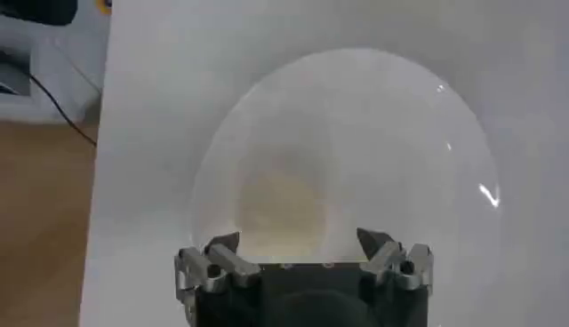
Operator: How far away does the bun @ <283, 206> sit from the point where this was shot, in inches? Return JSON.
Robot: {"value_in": 10.5}
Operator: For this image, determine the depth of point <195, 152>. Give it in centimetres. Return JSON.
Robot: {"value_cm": 25.3}
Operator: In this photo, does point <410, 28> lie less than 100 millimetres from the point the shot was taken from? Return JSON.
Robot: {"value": false}
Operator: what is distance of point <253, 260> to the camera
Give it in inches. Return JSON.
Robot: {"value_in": 10.3}
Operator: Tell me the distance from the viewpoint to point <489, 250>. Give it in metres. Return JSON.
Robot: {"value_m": 0.318}
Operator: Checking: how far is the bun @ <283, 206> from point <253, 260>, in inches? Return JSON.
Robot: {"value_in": 2.2}
